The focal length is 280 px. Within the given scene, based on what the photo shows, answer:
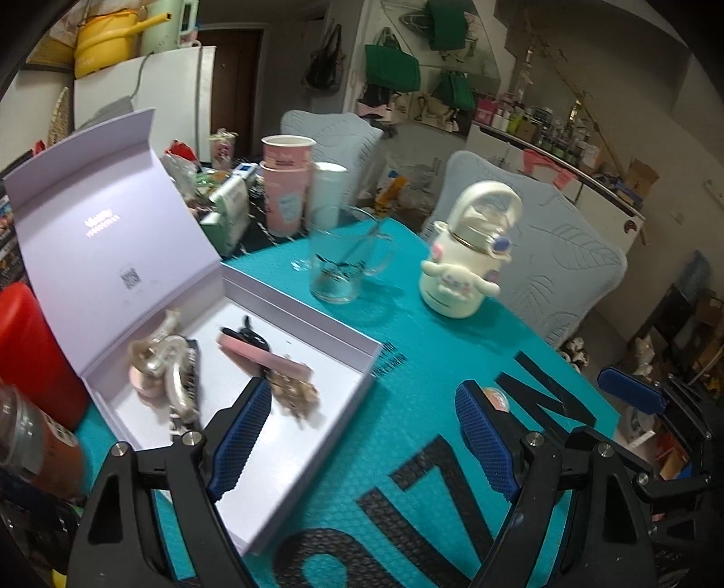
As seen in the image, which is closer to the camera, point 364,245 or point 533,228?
point 364,245

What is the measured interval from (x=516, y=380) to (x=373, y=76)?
189.6cm

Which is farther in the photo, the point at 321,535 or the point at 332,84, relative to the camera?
the point at 332,84

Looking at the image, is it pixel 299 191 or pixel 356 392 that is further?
pixel 299 191

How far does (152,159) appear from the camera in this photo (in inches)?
9.81

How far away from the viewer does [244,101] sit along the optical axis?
2720mm

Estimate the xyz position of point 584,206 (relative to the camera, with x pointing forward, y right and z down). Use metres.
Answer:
(1.018, 1.158, -0.513)

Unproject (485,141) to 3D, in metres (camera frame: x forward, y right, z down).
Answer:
(1.346, 0.757, -0.997)

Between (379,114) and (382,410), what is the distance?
1960 mm

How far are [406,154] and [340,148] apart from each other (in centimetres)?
178.7

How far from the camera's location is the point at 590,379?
1268 mm

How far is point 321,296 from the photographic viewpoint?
0.364 m

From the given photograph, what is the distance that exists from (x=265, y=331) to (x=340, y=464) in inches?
6.81

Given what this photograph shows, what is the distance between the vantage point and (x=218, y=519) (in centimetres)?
4.4

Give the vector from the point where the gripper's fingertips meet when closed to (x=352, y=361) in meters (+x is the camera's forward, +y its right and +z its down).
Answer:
(0.161, -0.008, 0.024)

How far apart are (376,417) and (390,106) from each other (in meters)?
2.076

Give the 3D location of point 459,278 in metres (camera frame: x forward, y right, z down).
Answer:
(0.316, 0.117, -0.033)

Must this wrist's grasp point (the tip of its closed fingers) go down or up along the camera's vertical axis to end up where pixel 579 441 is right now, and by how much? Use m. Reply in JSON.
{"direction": "down", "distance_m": 0.030}

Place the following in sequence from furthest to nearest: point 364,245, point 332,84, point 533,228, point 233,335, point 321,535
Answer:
point 332,84, point 533,228, point 364,245, point 233,335, point 321,535

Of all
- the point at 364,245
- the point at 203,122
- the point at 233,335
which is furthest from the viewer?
the point at 203,122

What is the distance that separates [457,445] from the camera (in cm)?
24.7

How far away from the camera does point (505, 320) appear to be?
401mm

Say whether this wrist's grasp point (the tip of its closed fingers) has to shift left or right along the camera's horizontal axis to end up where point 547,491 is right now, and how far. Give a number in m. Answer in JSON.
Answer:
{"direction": "right", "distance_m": 0.048}

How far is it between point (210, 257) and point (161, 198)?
104 mm

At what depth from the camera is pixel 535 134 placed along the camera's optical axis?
113.2cm

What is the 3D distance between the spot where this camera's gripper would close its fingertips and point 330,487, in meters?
0.145

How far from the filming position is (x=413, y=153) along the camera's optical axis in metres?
2.085
